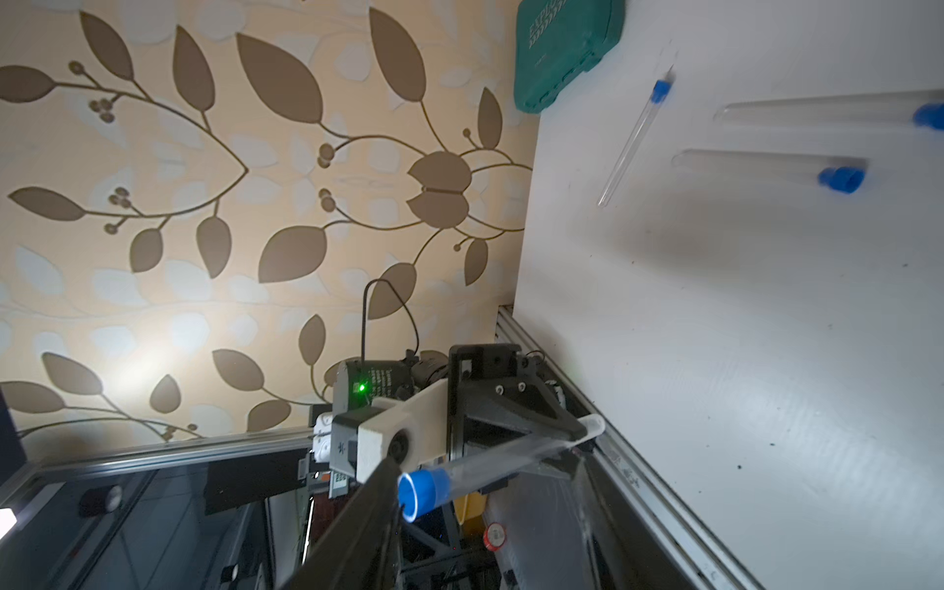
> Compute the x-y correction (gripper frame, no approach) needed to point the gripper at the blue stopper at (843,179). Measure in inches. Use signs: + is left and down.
[-10.1, -1.9]
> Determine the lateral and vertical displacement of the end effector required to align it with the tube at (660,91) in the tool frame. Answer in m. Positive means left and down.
[-0.198, -0.108]
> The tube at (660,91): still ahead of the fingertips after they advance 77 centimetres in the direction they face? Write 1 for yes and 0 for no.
0
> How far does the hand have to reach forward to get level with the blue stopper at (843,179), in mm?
181
